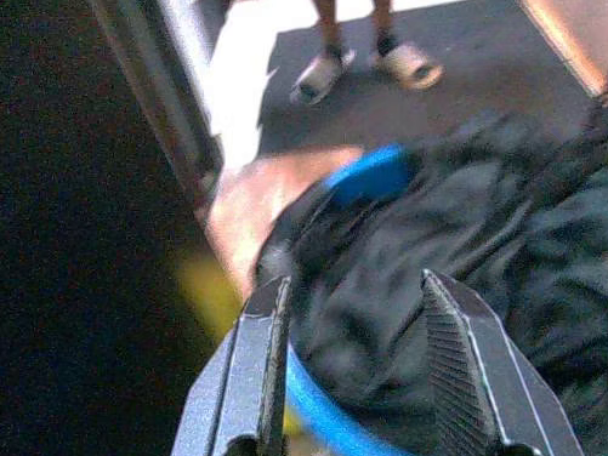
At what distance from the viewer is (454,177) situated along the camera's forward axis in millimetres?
379

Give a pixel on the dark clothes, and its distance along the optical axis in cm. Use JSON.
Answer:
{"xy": [473, 243], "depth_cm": 33.5}

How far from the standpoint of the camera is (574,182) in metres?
0.36

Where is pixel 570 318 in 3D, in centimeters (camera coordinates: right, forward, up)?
(16.2, 29.8, -5.5)

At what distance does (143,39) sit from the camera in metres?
0.93

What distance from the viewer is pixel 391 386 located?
0.29m

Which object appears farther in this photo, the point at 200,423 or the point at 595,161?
the point at 595,161

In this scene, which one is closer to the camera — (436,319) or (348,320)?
(436,319)

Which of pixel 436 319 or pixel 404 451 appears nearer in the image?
pixel 436 319

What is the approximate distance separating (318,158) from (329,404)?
0.91 metres

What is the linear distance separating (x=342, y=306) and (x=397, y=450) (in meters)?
0.09

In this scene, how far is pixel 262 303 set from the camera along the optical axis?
9.6cm

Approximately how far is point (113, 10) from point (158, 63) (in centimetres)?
12.8

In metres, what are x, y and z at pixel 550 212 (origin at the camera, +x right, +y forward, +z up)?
(0.175, 0.350, 0.011)

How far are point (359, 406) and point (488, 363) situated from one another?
232mm

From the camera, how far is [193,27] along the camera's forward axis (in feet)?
3.65

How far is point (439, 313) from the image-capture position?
0.10m

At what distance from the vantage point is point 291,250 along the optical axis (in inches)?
14.02
